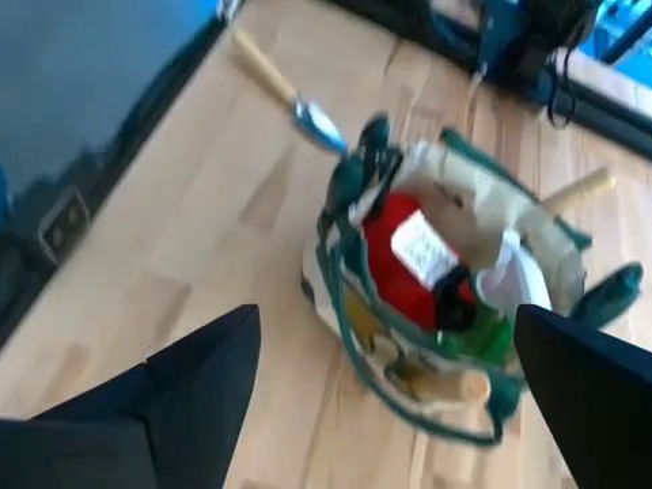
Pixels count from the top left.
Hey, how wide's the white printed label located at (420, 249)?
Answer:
2.7 cm.
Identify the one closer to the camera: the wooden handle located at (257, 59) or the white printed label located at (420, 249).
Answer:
The white printed label.
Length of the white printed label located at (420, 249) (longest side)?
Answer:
3.8 cm.
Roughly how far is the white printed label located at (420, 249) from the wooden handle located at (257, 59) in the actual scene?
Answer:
32.7 cm.
